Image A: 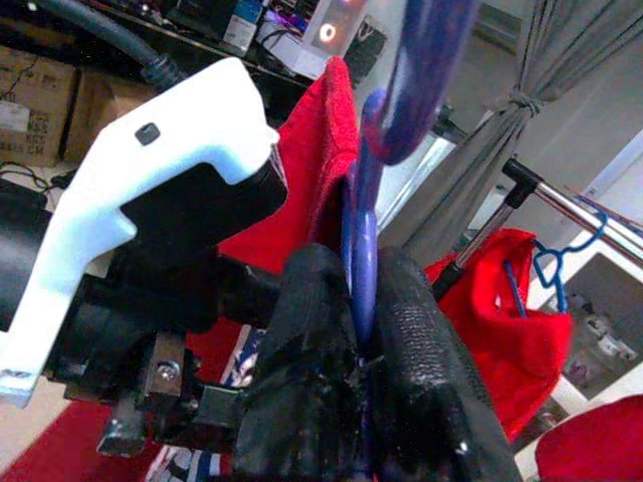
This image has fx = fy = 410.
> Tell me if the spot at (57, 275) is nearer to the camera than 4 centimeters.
No
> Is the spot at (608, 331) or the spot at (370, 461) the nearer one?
The spot at (370, 461)
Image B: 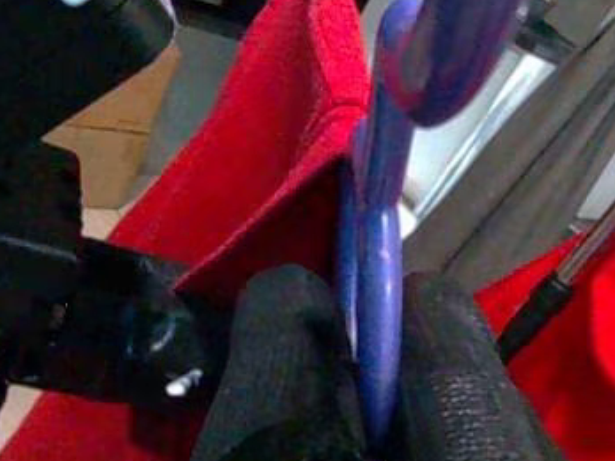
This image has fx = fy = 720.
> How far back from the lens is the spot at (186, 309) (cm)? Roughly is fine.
15 centimeters
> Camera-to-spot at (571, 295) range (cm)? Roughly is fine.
61 centimeters
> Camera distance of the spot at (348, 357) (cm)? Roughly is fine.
7 centimeters
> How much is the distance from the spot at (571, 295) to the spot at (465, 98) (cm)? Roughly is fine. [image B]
58 centimeters
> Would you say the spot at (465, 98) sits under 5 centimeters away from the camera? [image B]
No
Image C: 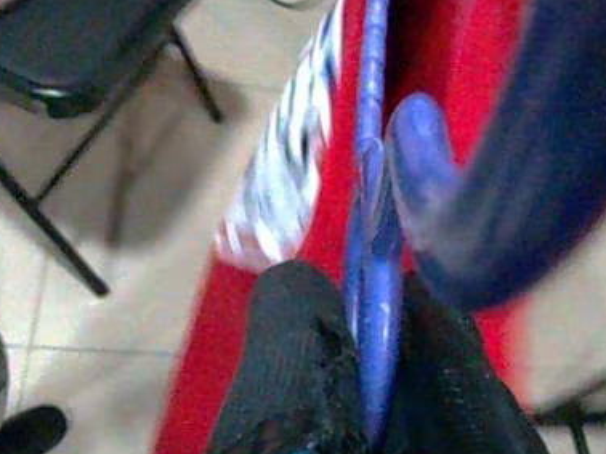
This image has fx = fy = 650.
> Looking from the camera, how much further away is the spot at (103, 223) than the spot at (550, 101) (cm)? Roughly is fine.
99 centimeters
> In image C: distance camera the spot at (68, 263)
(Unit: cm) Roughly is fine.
100 centimeters
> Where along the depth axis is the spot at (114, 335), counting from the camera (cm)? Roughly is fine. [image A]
12 centimeters
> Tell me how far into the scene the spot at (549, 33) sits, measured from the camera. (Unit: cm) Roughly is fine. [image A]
109 centimeters
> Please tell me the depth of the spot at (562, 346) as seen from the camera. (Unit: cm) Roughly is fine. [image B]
61 centimeters
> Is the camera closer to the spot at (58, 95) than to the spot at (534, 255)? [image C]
No
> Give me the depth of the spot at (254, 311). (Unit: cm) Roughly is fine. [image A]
17 centimeters
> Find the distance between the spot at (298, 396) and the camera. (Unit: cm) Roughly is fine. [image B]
6 centimeters
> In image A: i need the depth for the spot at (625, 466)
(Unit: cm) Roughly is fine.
56 centimeters
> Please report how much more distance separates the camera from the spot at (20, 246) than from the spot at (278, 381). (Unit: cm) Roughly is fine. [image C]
94 centimeters
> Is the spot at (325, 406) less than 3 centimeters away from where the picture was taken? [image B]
No
